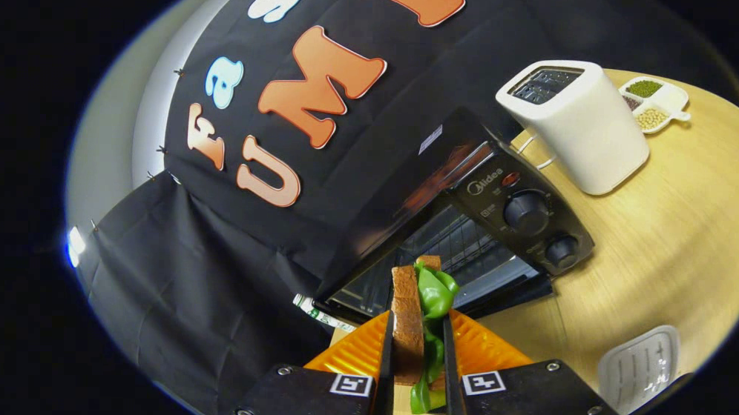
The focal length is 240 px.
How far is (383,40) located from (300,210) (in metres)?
0.699

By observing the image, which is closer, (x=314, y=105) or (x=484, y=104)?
(x=484, y=104)

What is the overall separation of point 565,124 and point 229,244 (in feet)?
3.897

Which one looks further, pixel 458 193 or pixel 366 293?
pixel 366 293

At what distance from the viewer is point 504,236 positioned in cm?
17.0

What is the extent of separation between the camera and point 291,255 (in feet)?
3.480

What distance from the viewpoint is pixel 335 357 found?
0.286 ft

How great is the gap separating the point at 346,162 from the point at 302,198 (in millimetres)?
245

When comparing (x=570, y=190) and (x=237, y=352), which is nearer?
(x=570, y=190)

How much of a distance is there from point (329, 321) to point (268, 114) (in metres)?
0.702

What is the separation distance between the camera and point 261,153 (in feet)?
2.540

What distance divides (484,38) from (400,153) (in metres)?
0.428

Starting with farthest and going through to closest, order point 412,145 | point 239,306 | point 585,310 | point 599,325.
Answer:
point 239,306 > point 412,145 > point 585,310 > point 599,325

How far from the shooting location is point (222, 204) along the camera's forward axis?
970mm

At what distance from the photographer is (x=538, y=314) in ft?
0.668

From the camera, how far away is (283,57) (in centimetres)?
55.0

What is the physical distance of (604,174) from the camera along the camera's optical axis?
0.176 meters

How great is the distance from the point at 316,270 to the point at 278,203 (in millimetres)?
404

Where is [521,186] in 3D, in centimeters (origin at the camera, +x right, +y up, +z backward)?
(10.3, 1.8, -14.2)

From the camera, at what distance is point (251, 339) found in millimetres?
774

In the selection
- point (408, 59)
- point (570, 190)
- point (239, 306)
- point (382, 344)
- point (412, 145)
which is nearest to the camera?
point (382, 344)

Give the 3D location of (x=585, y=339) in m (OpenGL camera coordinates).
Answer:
(0.206, -0.155, -0.133)

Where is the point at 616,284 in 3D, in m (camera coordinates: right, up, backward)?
(0.241, -0.091, -0.134)
